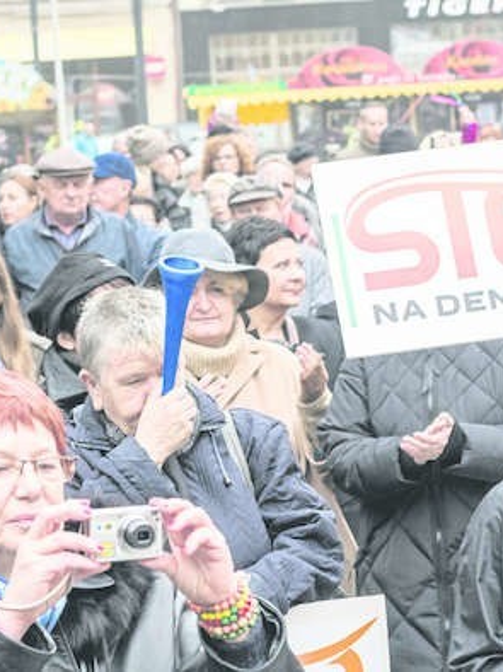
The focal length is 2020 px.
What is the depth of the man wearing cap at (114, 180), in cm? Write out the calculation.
Endpoints: (115, 151), (115, 213)
Physical size ~ 35.0 cm
Size in pixels = 213 - 151 = 62 px
Depth = focal length * physical size / size in pixels = 2020 * 35.0 / 62 = 1140.3 cm
